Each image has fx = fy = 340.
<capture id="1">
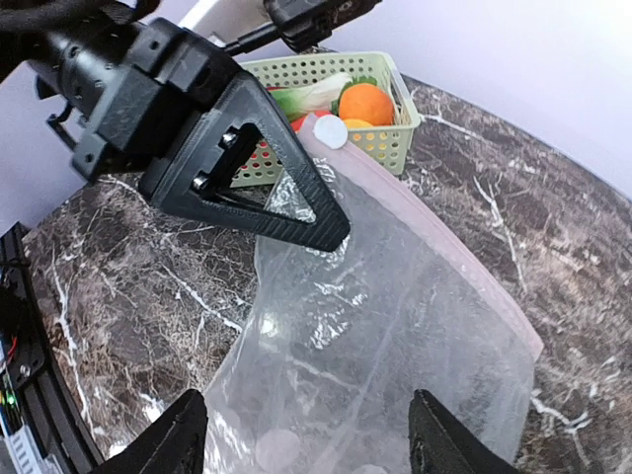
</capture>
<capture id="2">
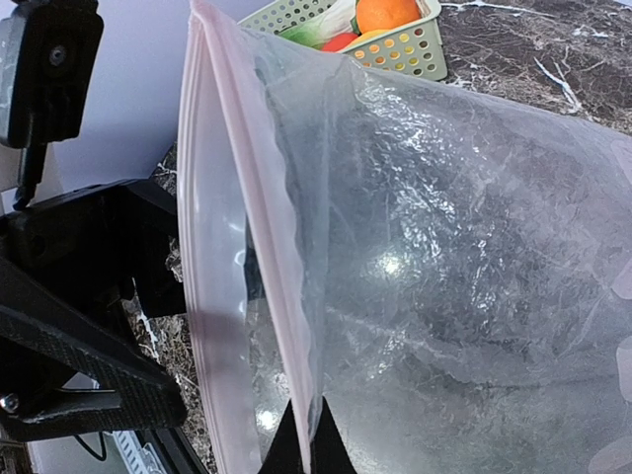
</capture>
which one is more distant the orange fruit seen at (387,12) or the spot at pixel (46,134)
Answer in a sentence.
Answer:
Of the orange fruit seen at (387,12) and the spot at pixel (46,134), the camera is farther from the orange fruit seen at (387,12).
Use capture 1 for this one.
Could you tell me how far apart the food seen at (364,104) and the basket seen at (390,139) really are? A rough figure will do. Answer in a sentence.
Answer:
Measured point to point, the food seen at (364,104) and the basket seen at (390,139) are 3 inches apart.
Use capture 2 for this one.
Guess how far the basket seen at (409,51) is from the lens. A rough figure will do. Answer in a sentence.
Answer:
Relative to the camera, the basket seen at (409,51) sits at a depth of 11 inches.
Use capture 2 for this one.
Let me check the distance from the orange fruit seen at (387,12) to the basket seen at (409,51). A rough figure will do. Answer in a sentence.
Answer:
The straight-line distance between the orange fruit seen at (387,12) and the basket seen at (409,51) is 3 inches.
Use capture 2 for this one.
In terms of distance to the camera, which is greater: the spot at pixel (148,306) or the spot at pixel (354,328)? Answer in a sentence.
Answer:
Of the two, the spot at pixel (148,306) and the spot at pixel (354,328), the farther is the spot at pixel (354,328).
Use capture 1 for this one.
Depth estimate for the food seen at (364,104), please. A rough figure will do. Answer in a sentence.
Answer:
The food seen at (364,104) sits 16 inches from the camera.
